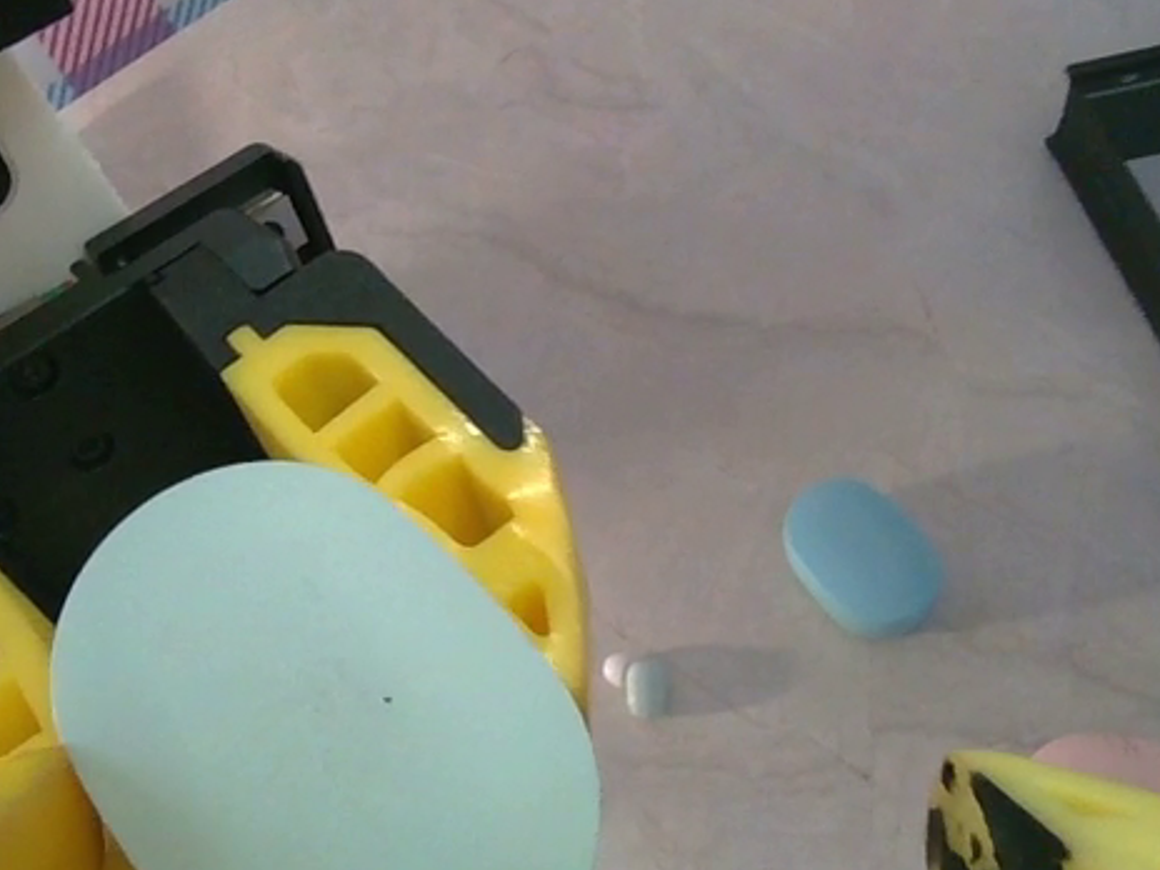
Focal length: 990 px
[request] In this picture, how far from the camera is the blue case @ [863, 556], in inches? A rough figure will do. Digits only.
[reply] 13
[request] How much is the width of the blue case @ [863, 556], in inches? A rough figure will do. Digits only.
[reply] 2
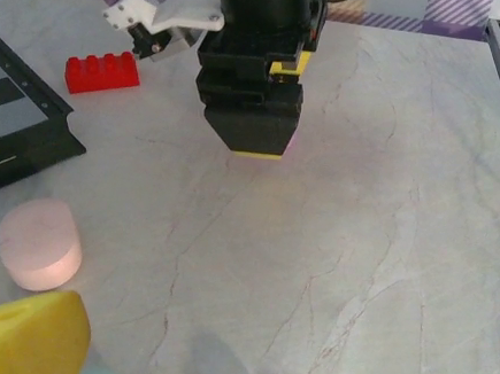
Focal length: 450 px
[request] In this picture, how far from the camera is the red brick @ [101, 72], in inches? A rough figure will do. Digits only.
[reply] 17
